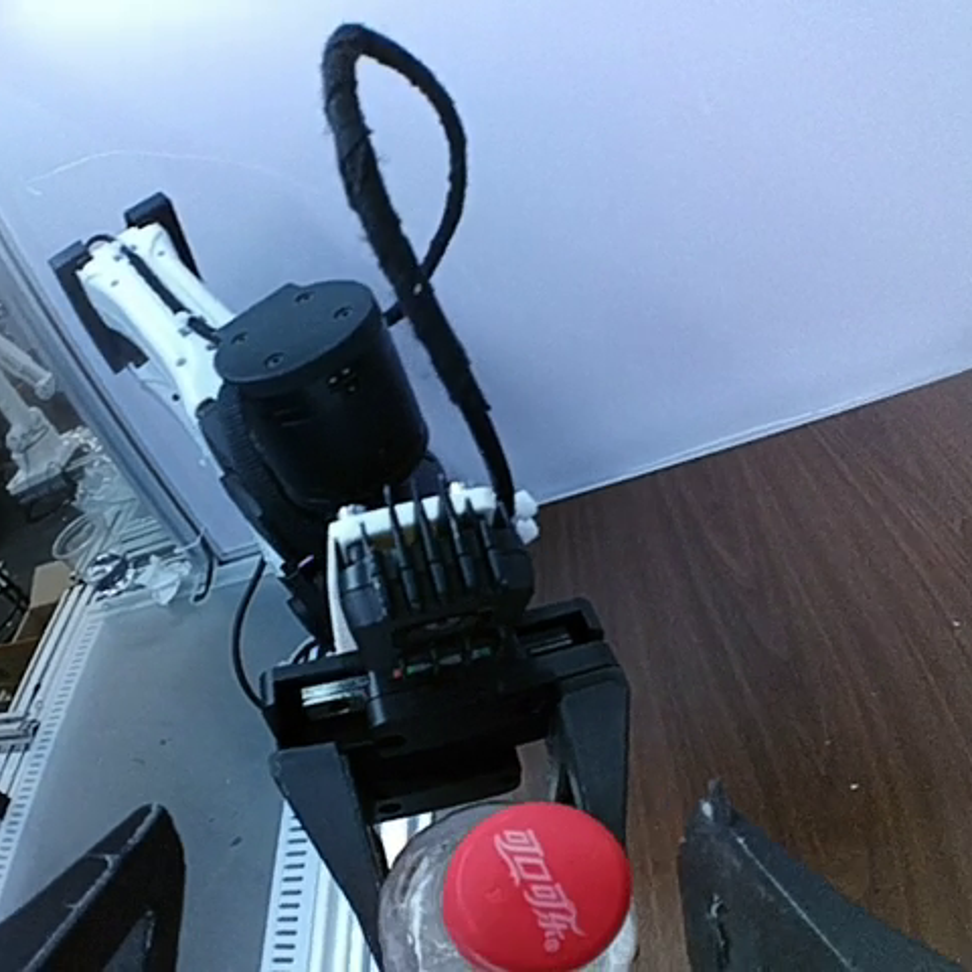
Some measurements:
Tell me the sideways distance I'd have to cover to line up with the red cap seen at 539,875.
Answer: Right: 1.5 centimeters.
